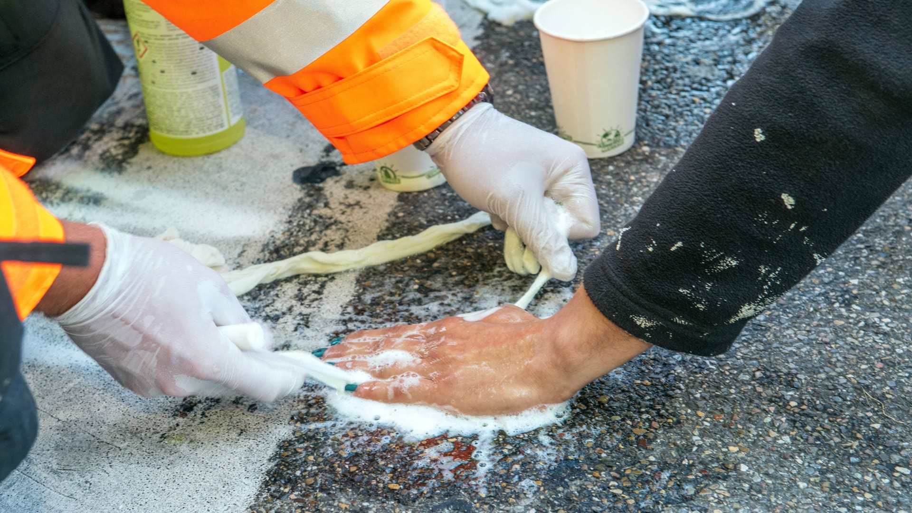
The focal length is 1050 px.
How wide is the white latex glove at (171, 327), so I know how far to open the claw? Best guess: 8.6 centimetres.
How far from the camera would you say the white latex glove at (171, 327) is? Estimated at 62.3 centimetres.
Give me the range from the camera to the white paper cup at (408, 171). Approximately 89.4 centimetres.
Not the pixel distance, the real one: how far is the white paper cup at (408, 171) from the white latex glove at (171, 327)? Roughly 32.0 centimetres in a straight line.
